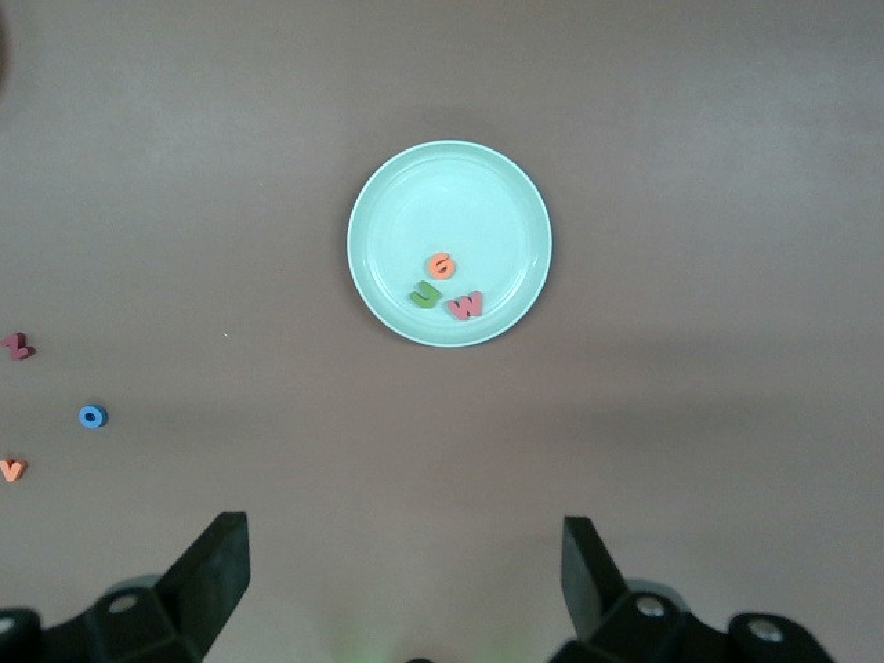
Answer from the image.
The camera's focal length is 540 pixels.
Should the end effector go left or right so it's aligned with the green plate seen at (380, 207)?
left
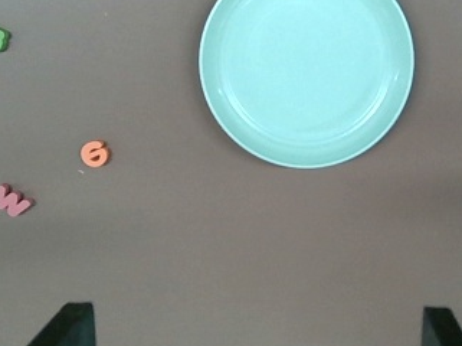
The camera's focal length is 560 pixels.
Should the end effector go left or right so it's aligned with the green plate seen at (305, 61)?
right
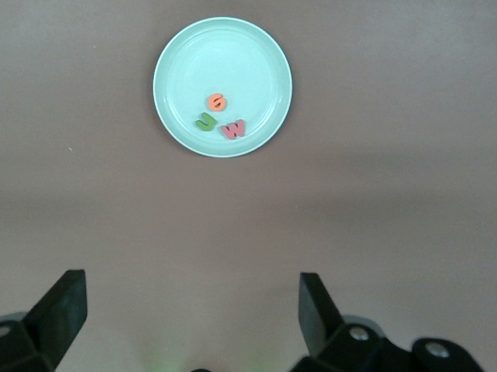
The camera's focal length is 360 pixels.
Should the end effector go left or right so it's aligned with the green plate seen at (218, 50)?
right
